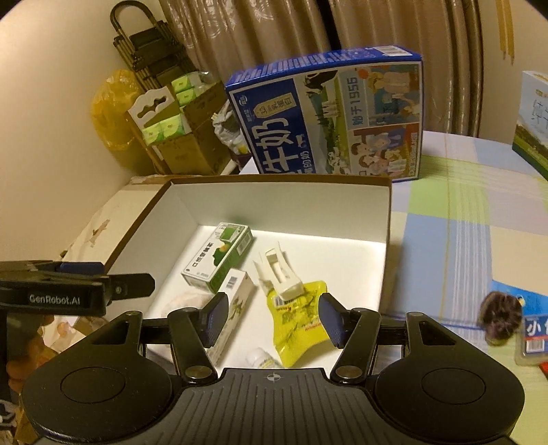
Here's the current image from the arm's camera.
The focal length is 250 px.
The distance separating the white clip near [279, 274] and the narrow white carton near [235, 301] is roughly 0.067 m.
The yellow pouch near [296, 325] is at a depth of 0.279 m.
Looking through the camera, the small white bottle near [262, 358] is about 0.262 m away.
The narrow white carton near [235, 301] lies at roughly 0.315 m from the camera.
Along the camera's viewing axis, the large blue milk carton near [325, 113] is 0.327 m out.
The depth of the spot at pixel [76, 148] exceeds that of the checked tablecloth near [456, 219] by 0.772 m.
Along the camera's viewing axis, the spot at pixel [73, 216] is 1.205 m out.
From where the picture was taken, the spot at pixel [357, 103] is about 0.310 m away.
